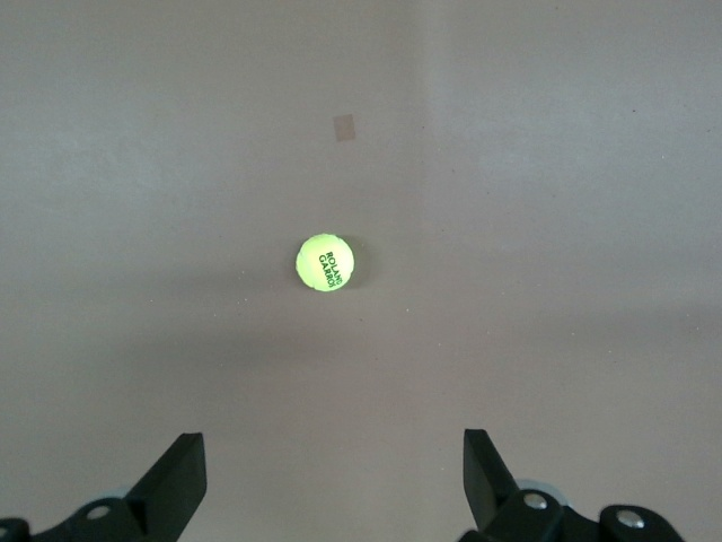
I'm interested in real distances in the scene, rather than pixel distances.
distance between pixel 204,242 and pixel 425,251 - 28.4 cm
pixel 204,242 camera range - 56.4 cm
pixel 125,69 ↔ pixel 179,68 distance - 6.7 cm
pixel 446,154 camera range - 53.1 cm
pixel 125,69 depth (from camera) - 52.7 cm
